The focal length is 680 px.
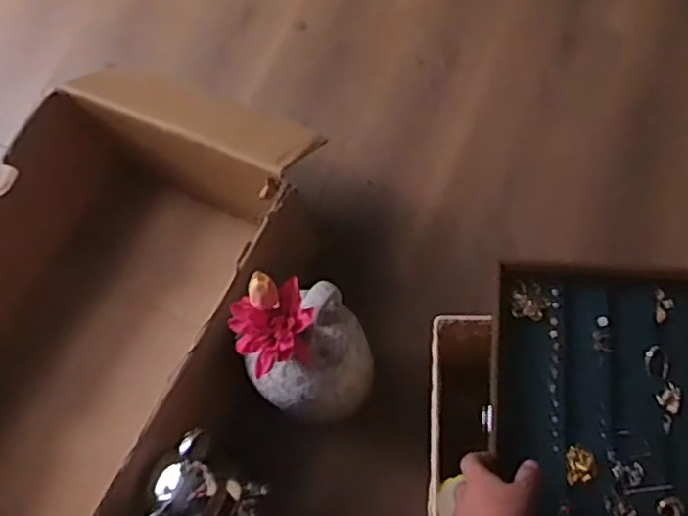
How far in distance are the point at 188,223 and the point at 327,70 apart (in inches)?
15.73

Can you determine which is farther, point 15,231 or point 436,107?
point 436,107

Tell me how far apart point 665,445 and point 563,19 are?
0.885 metres

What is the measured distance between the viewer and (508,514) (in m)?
0.539

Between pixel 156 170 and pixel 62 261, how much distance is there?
7.91 inches

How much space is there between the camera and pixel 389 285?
1122 millimetres

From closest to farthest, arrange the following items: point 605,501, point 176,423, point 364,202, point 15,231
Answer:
point 605,501, point 176,423, point 15,231, point 364,202

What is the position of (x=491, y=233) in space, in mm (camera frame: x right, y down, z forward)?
(253, -41, 1143)

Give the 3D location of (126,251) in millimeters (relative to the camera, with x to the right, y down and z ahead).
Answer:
(-349, -10, 1121)

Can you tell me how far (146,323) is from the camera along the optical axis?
1111 millimetres

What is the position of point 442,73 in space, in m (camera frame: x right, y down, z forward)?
(0.186, -0.341, 1.263)

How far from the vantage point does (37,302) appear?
106.4 centimetres

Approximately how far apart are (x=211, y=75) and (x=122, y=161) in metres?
0.295

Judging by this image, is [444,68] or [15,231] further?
[444,68]

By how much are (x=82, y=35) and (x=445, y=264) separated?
0.876 m

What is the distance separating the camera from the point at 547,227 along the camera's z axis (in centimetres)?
111.2

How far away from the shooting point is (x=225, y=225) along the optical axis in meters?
1.107

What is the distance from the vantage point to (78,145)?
1055mm

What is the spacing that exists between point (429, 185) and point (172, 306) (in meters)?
0.482

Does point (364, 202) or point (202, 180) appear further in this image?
point (364, 202)

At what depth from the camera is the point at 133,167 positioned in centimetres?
109.6

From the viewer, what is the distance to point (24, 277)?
1048mm

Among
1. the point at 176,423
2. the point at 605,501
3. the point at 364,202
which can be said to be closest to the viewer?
the point at 605,501
